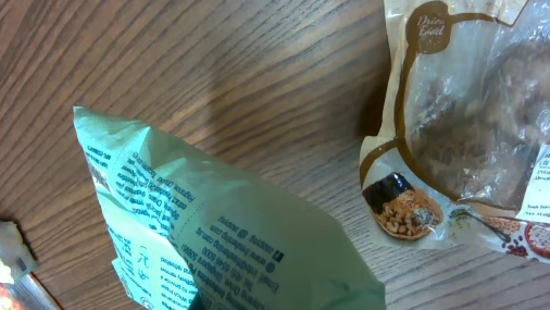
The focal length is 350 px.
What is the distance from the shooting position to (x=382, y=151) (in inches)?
7.44

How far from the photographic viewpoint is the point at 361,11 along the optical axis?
0.612 ft

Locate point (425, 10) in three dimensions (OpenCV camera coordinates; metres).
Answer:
(0.070, -0.068, 0.170)

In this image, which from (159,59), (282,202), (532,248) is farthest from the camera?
(159,59)

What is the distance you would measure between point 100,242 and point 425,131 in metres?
0.26

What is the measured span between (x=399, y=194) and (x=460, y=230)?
0.04m

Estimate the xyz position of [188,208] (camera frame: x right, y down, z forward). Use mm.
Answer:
(-20, 12, 81)

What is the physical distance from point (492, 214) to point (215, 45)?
172 millimetres

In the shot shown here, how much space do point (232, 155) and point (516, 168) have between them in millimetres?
153

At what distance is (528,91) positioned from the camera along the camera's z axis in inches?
6.46

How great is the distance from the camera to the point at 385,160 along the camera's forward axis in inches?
7.44

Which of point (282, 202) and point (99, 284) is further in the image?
point (99, 284)

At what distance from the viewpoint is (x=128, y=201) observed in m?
0.10

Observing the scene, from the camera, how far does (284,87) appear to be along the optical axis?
0.21 m

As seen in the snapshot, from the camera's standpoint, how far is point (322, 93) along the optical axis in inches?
8.07

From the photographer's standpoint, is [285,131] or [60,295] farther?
[60,295]

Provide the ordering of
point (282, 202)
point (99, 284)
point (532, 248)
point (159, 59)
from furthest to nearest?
point (99, 284)
point (159, 59)
point (532, 248)
point (282, 202)

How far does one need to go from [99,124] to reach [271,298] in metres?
0.08

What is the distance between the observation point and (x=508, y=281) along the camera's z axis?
0.22 metres

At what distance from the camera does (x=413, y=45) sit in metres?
0.17

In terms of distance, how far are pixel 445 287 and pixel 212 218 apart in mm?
210

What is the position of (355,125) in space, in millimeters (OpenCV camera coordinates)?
(46, -17, 207)

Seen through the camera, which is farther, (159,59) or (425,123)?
(159,59)
